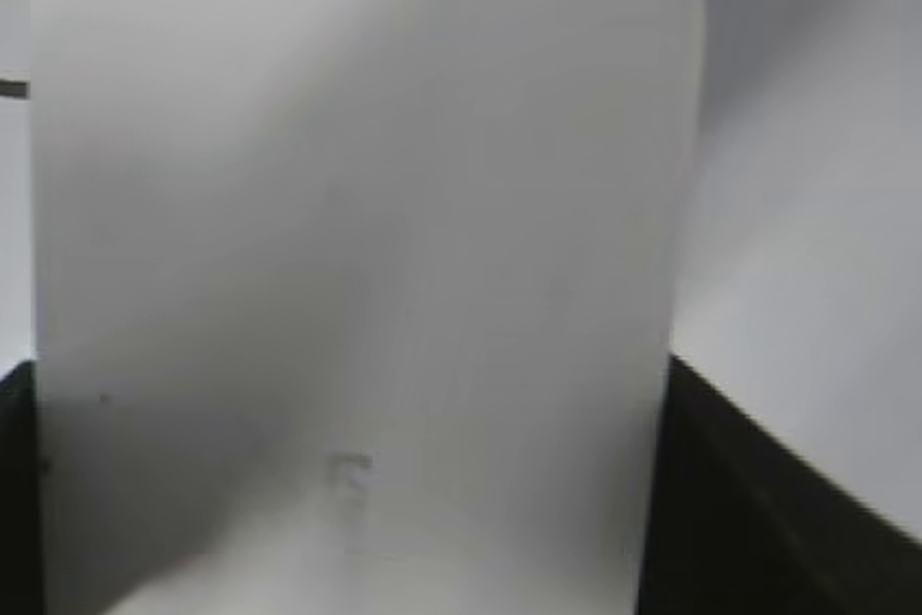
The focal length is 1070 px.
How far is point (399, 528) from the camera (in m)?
0.11
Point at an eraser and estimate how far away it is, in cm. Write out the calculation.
Position in the image: (369, 151)
Endpoints: (35, 306), (670, 306)
Apparent size = 670 − 35 = 635 px
True size ≈ 6.1 cm
Distance = focal length × true size ÷ apparent size = 1070 × 6.1 ÷ 635 = 10.3 cm
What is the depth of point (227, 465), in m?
0.11
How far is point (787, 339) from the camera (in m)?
0.20
